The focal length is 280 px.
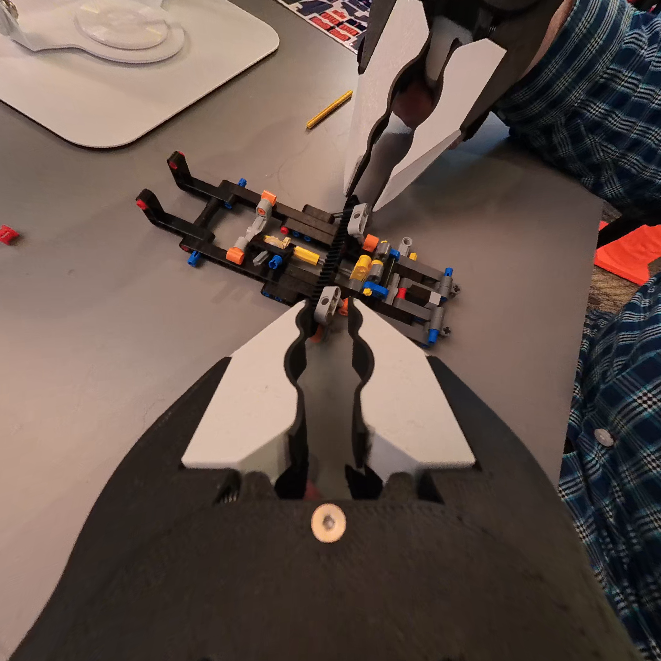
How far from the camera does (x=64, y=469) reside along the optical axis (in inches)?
4.86

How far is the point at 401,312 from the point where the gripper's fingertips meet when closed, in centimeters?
5.0

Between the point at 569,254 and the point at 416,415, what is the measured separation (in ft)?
0.875

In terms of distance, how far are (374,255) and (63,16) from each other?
0.309m

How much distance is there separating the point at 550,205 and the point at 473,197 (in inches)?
3.29

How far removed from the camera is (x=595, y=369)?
0.633ft

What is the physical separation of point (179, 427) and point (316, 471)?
9.3cm

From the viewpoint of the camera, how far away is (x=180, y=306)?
160mm

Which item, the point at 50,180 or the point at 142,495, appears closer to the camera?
the point at 142,495

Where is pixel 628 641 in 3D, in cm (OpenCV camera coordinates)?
(4.4, 4.5, 4.1)

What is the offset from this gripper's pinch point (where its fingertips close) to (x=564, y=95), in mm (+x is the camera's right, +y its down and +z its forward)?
(190, -176, 74)

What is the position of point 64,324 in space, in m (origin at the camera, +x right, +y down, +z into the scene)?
(-0.138, -0.003, 0.144)

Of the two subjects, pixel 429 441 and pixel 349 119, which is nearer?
pixel 429 441

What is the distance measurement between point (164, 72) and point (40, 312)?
8.29 inches

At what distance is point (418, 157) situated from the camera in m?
0.167

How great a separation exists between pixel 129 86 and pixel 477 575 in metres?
0.326

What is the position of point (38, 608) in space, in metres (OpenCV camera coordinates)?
(-0.112, 0.107, 0.107)

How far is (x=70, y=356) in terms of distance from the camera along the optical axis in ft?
0.458

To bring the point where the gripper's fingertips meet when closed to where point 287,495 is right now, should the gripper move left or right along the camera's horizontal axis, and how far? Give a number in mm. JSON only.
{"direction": "left", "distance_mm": 21}

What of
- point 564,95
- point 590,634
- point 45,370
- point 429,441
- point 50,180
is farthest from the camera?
point 564,95

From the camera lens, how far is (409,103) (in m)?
0.201

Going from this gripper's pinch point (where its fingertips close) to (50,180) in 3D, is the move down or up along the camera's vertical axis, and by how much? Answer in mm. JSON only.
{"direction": "up", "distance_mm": 77}

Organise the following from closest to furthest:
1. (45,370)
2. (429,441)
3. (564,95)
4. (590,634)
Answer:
(590,634), (429,441), (45,370), (564,95)

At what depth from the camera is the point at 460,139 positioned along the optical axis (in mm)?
179

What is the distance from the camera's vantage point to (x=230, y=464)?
0.062 metres

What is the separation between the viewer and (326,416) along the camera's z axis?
154 mm

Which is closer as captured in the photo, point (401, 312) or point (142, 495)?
point (142, 495)
